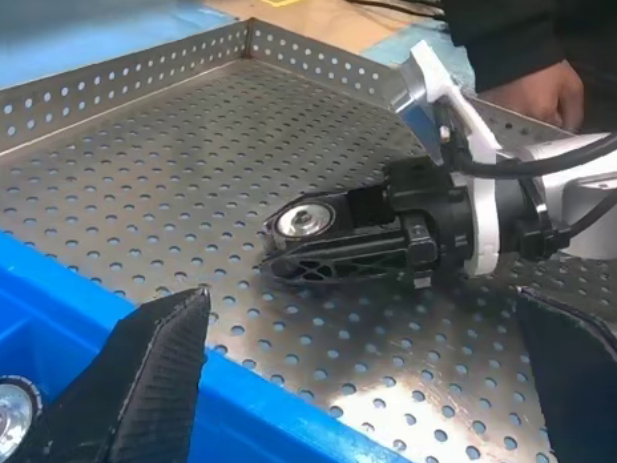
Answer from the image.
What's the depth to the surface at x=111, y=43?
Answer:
about 50.4 cm
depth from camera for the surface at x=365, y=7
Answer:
about 83.3 cm
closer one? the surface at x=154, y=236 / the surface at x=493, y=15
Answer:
the surface at x=154, y=236
